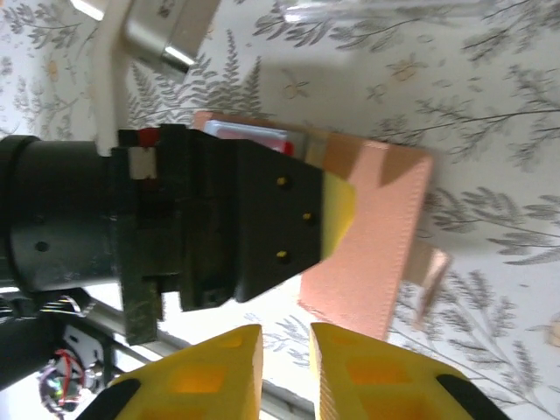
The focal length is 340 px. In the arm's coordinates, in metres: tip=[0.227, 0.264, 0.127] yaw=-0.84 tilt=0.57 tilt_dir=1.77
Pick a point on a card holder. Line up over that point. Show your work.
Card holder: at (376, 227)
Going straight down, the gripper lands at: (370, 254)
Offset right in the image ≈ 0.002 m
Offset up in the image ≈ 0.014 m
Image right, in the arm's axes = (cos(yaw), sin(yaw)) = (cos(-0.84), sin(-0.84)) = (0.667, -0.745)
Image up, in the arm's axes = (-sin(yaw), cos(yaw)) = (0.745, 0.667)
Move = offset right · image right + offset up · image up = 0.002 · (0.667, -0.745) + 0.014 · (0.745, 0.667) = (0.012, 0.008) m
Goal = tip + move = (0.227, 0.264) + (0.012, 0.008) = (0.239, 0.272) m
Distance to move = √(0.012² + 0.008²) = 0.014 m
Lined up before the move (within 0.02 m)? 0.014 < 0.02, so yes
